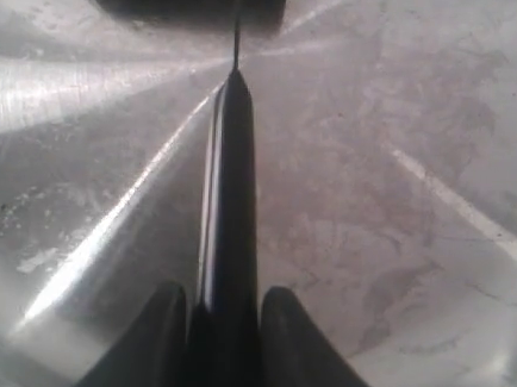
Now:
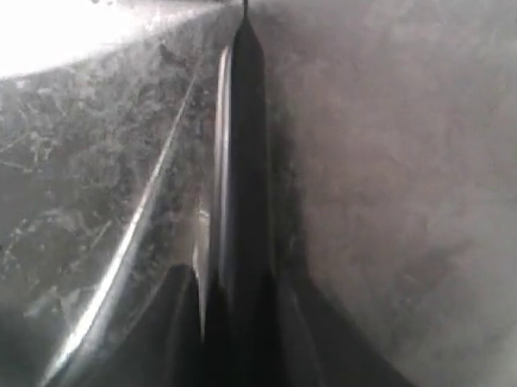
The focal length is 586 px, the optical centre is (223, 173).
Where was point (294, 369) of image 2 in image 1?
on the gripper
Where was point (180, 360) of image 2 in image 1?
on the gripper
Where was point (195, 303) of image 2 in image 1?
on the gripper
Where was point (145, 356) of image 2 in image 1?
on the gripper
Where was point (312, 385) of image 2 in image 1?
on the gripper
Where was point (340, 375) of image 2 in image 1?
on the gripper
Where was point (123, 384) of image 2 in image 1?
on the gripper
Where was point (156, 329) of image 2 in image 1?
on the gripper
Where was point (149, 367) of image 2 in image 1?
on the gripper
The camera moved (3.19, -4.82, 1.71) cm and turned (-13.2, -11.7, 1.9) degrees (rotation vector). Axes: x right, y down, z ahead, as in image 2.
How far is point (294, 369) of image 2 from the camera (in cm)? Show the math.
Same point in image 1: it moves with the camera, so can't triangulate
Estimated depth ≈ 8.2 cm
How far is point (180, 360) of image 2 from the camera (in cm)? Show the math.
Same point in image 1: it moves with the camera, so can't triangulate
Estimated depth ≈ 8.5 cm
